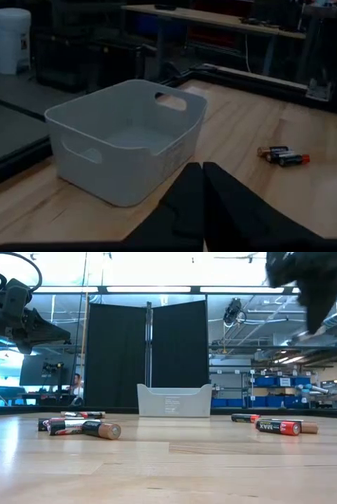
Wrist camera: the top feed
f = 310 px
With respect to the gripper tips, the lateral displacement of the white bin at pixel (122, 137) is 9.1 cm left.
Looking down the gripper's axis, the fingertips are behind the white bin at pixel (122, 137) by 34.2 cm.
